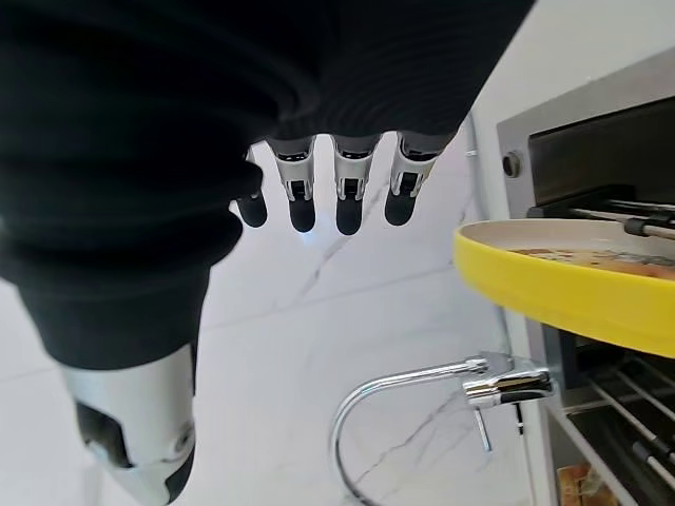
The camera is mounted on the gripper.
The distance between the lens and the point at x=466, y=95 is 7.6 centimetres.
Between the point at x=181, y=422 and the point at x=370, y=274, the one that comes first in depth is the point at x=181, y=422.
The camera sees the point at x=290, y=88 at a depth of 6.1 centimetres.
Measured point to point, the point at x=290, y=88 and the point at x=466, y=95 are 4.2 centimetres apart.
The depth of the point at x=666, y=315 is 11.1 centimetres.
